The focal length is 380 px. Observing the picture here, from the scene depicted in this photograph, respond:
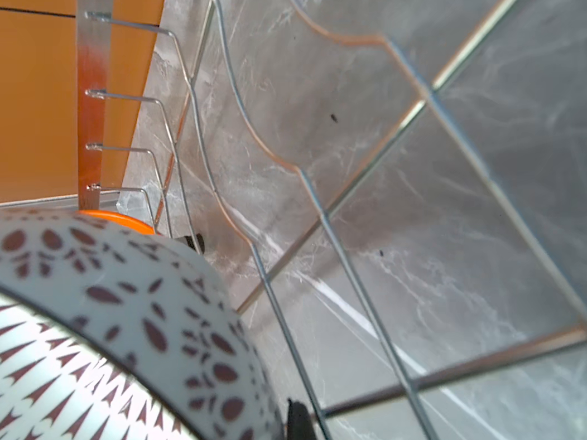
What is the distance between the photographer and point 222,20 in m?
0.21

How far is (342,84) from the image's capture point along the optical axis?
0.15m

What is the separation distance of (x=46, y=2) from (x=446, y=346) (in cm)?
36.3

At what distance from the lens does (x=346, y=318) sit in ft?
0.54

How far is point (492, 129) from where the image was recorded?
10.5 centimetres

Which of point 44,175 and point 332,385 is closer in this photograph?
point 332,385

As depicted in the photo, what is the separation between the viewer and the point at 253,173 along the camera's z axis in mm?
212

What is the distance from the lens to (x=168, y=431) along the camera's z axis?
127 millimetres

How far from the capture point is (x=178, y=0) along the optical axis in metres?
0.26

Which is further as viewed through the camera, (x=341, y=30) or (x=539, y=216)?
(x=341, y=30)

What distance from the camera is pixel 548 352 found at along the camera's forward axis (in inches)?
4.03

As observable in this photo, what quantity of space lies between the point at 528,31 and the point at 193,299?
9.9 cm

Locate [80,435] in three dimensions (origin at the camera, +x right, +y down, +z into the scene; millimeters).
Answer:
(-71, 67, 122)

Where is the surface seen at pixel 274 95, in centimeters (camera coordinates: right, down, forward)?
(-1.0, -5.8, 18.4)

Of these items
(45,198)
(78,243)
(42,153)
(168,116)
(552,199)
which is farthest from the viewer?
(45,198)

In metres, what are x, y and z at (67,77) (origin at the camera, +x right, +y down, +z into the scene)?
(-0.230, -0.136, 0.366)

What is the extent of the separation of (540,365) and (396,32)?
10.1 centimetres

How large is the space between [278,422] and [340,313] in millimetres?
92

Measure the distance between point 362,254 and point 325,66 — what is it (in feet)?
0.24

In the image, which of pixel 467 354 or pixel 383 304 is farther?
pixel 383 304

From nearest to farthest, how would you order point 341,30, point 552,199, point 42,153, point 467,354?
point 552,199
point 467,354
point 341,30
point 42,153

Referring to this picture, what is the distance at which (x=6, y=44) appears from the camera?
30.9 centimetres

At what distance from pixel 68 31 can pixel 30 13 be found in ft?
0.10
